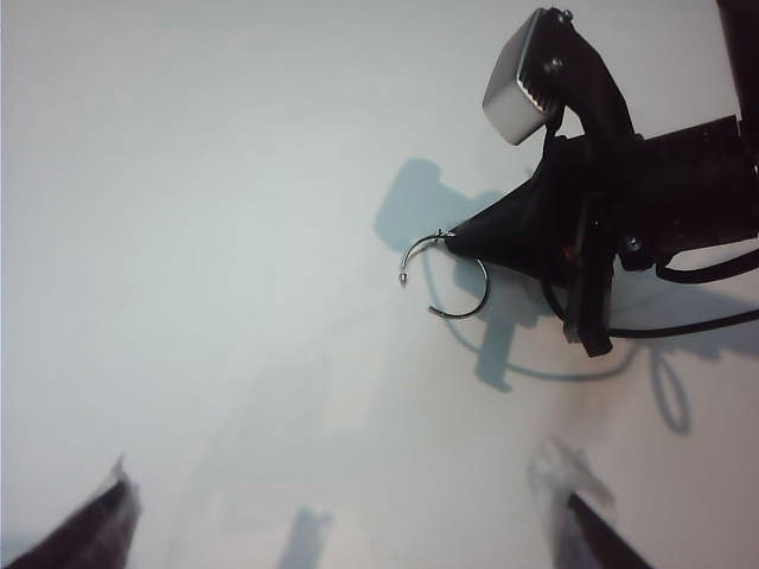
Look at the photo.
- Could you tell me how far to the left or right the hook seen at x=439, y=236 is from the fingers? (Unit: centimetres) Round it. Write numbers in words.
- Four centimetres right
- how far ahead of the gripper tips is the hook seen at x=439, y=236 along its axis
(Unit: centimetres) Round it. Write numbers in words.
- Twenty-four centimetres
